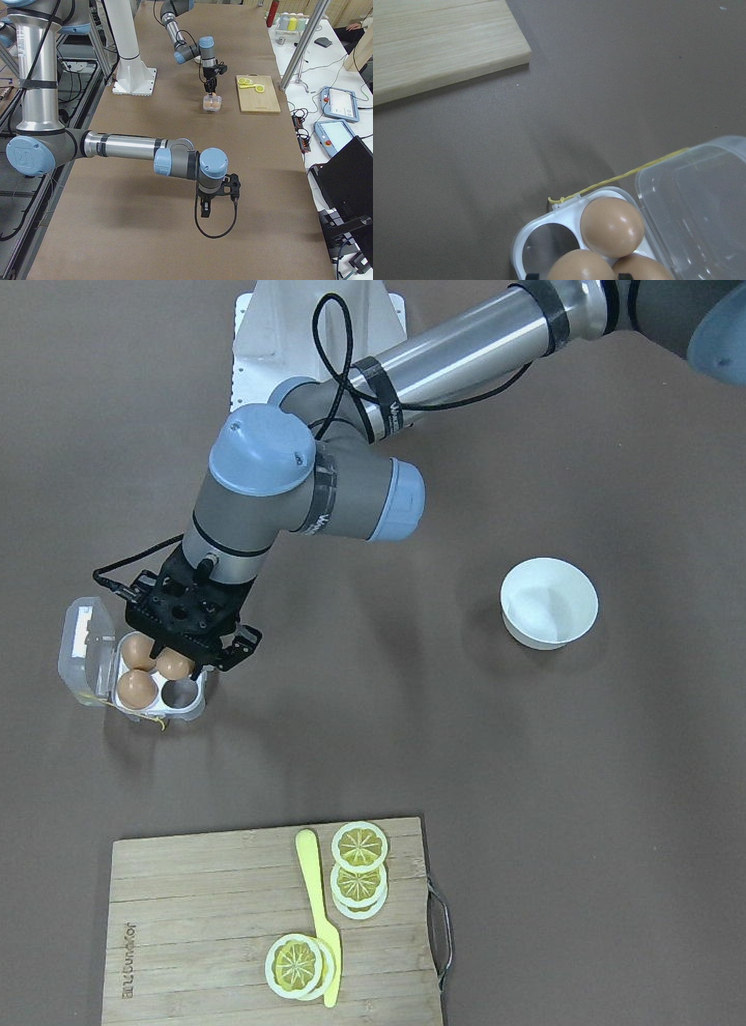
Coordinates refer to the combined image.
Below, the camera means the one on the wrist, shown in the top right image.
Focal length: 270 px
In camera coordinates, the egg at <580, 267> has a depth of 149 millimetres.
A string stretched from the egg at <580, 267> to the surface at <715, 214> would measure 113 millimetres.
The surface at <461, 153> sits 220 millimetres from the camera.
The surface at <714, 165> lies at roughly 172 millimetres from the camera.
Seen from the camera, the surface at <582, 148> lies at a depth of 254 millimetres.
